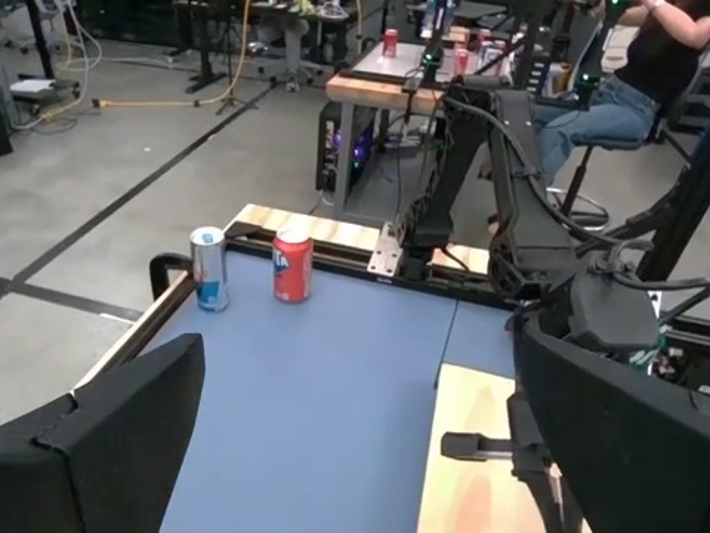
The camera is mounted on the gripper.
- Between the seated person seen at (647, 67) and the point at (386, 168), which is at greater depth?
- Of the seated person seen at (647, 67) and the point at (386, 168), the camera is farther from the point at (386, 168).
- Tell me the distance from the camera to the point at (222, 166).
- The depth at the point at (222, 166) is 3.29 m.
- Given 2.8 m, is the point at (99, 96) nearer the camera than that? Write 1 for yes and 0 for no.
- 0
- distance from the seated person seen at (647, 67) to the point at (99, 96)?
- The seated person seen at (647, 67) and the point at (99, 96) sit about 4.26 m from each other.
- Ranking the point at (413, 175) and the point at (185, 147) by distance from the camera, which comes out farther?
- Between the point at (413, 175) and the point at (185, 147), the greater distance from the camera belongs to the point at (185, 147).
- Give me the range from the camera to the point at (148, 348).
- From where the picture was taken, the point at (148, 348) is about 0.70 m away.
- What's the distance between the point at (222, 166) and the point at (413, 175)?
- The point at (222, 166) and the point at (413, 175) are 1.32 m apart.
